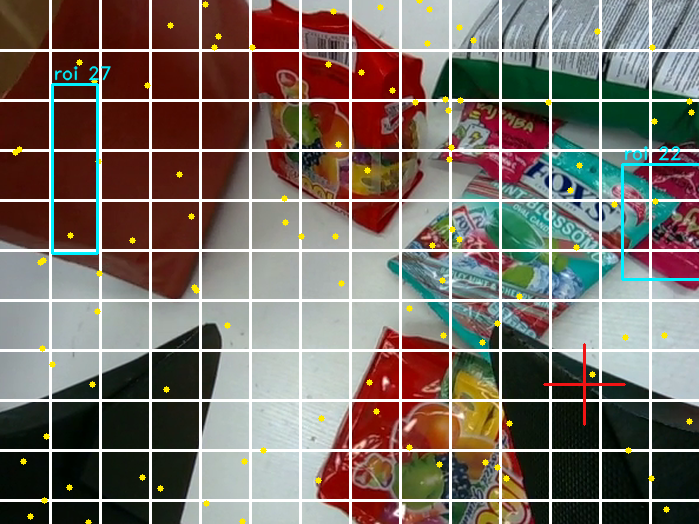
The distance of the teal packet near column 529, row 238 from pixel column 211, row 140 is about 0.29 meters.
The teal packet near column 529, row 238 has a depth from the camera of 0.35 meters.
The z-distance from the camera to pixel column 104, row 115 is 0.31 meters.
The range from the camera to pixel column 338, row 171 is 0.39 meters.
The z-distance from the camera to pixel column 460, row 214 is 0.38 meters.
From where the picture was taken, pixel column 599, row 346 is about 0.34 meters away.
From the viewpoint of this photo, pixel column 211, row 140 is 0.43 meters away.
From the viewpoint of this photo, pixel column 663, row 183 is 0.34 meters away.
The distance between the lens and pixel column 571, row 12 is 0.31 meters.
